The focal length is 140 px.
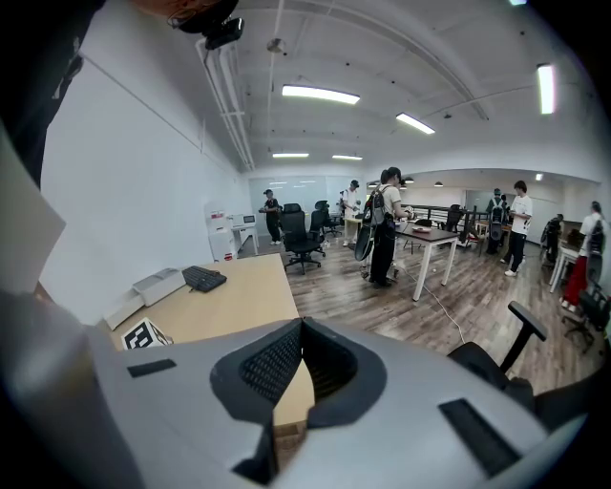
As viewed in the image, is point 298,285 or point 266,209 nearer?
point 298,285

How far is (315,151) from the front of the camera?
4808mm

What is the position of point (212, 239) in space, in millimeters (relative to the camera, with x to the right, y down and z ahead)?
(-1358, -118, 1885)

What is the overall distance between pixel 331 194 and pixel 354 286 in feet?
14.41

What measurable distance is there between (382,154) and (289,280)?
553.5 cm

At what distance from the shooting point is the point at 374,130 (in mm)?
3614

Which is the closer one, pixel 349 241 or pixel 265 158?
pixel 349 241

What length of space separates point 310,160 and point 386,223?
4.57 meters

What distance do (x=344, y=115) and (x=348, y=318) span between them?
458.8 centimetres

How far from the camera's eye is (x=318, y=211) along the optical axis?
8.370 feet

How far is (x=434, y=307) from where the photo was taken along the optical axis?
1.20 metres

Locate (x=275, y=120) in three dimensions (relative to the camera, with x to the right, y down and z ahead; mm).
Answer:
(-833, -3451, 3154)

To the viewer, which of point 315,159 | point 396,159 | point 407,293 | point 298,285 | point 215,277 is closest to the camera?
point 215,277

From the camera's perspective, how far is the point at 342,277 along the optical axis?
2101 millimetres

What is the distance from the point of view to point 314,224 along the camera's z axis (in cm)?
261.7

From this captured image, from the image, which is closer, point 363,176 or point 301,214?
point 301,214

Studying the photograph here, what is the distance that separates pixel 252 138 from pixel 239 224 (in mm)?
2978

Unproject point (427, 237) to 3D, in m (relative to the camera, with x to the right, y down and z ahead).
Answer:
(1.254, -0.104, 1.238)

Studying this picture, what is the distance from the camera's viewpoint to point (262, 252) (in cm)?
346.9

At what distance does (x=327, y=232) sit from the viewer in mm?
4821

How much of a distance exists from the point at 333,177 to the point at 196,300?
5.76 meters

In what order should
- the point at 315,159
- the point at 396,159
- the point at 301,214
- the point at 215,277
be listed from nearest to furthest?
the point at 215,277, the point at 301,214, the point at 396,159, the point at 315,159

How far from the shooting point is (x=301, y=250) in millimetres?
2190
